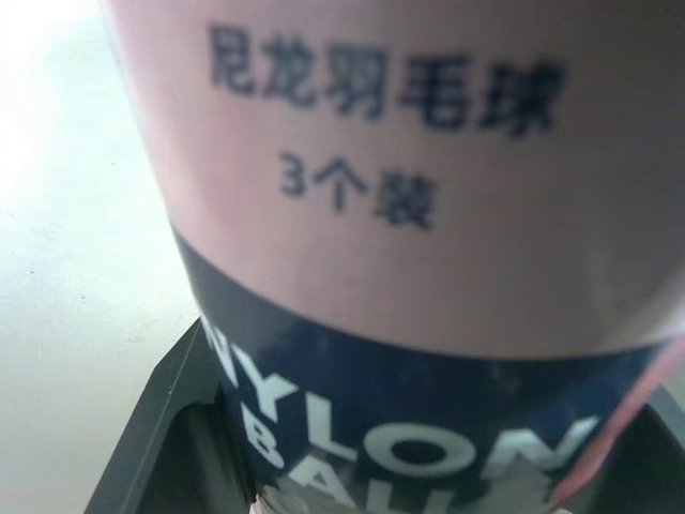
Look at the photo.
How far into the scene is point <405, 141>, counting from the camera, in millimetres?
40 mm
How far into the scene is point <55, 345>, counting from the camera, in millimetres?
126 mm
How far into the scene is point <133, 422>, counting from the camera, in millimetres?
59 mm
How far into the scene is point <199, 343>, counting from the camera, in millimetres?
70 mm
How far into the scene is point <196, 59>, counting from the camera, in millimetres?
43 mm
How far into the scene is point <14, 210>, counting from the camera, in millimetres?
140 mm
